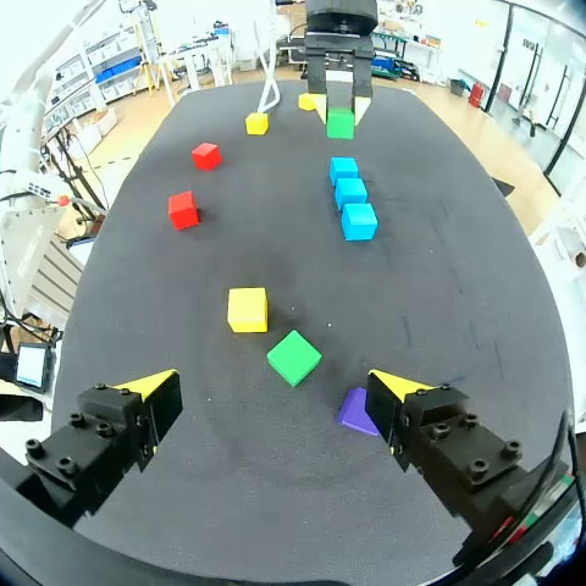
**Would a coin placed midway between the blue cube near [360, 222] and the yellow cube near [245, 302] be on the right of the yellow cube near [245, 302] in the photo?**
Yes.

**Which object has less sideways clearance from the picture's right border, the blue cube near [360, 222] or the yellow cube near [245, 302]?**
The blue cube.

